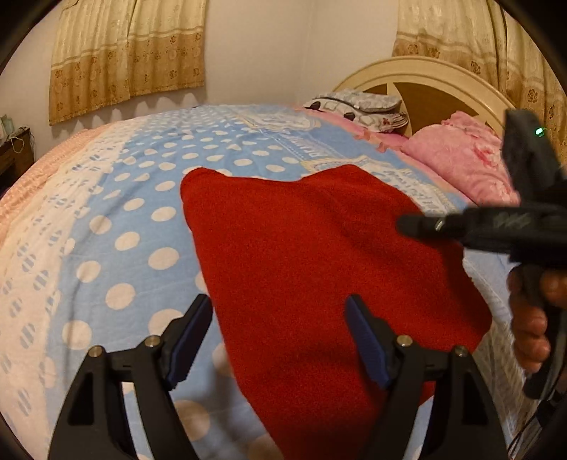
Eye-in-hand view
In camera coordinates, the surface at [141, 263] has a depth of 6.9 inches.
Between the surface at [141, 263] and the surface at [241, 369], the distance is 5.6 inches.
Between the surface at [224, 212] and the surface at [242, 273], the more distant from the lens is the surface at [224, 212].
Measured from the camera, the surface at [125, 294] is 5.9 inches away.
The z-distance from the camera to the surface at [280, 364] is 3.9 inches.
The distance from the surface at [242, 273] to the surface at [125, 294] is 4.3 inches.
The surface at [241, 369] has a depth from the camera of 4.0 inches.
